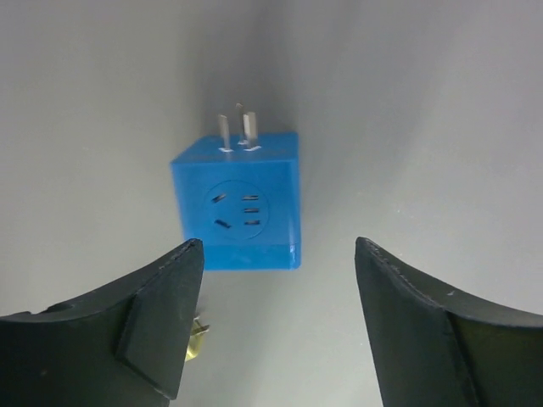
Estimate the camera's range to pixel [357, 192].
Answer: 20.9 cm, roughly.
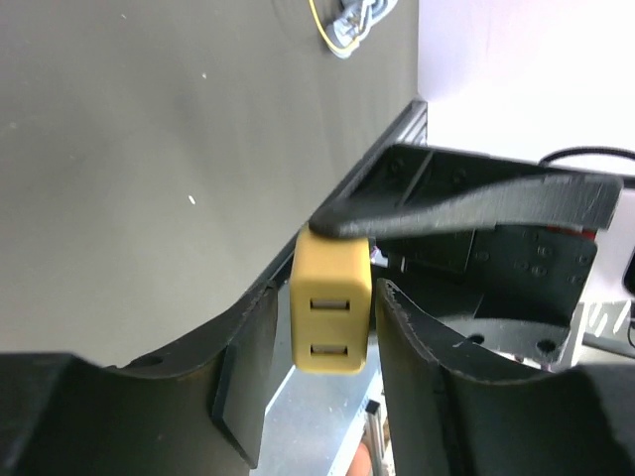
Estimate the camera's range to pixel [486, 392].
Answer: 4.5 cm, roughly.
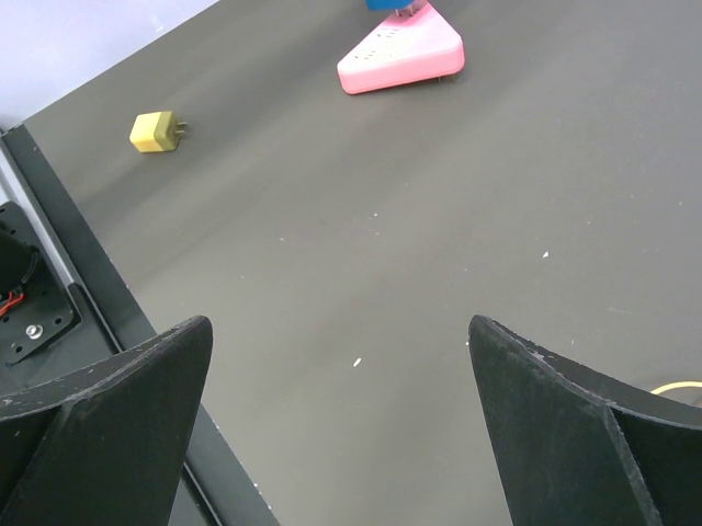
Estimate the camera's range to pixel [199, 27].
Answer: 60.0 cm, roughly.
